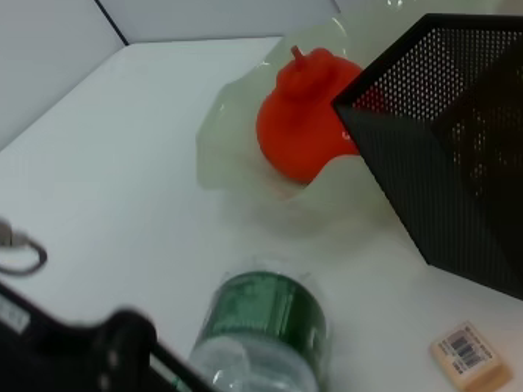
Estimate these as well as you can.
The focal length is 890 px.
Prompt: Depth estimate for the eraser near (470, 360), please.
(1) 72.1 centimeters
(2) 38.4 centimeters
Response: 2

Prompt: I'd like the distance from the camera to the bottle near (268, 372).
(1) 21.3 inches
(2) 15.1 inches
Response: 2

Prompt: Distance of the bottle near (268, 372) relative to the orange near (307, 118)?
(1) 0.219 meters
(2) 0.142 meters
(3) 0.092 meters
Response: 1

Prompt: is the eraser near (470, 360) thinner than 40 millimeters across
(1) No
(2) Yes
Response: 2

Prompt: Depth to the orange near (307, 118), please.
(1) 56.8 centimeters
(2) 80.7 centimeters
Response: 1

